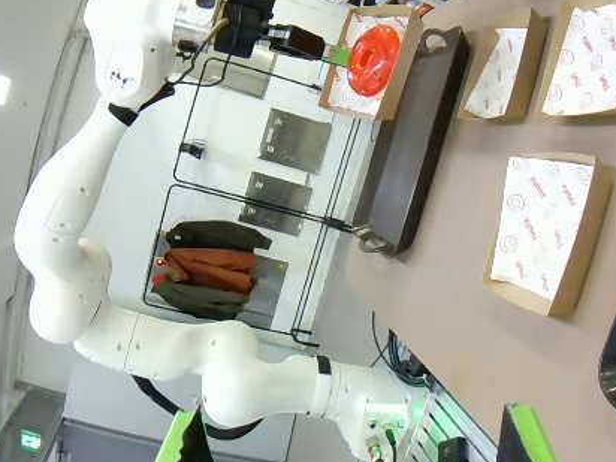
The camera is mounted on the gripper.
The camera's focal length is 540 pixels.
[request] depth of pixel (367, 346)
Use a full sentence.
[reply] The estimated depth of pixel (367, 346) from the camera is 3.24 m.
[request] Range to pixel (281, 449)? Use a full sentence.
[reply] The camera is separated from pixel (281, 449) by 4.37 m.
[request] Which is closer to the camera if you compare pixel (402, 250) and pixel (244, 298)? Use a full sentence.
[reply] Pixel (402, 250) and pixel (244, 298) differ in depth, and the closer of them is pixel (402, 250).
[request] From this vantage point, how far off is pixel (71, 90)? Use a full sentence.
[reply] Seen from the camera, pixel (71, 90) lies at a depth of 3.86 m.
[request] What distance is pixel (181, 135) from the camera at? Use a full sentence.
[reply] Along the camera's viewing axis, pixel (181, 135) is 4.08 m out.
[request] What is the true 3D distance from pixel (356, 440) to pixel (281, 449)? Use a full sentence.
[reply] The distance separating pixel (356, 440) and pixel (281, 449) is roughly 3.72 m.
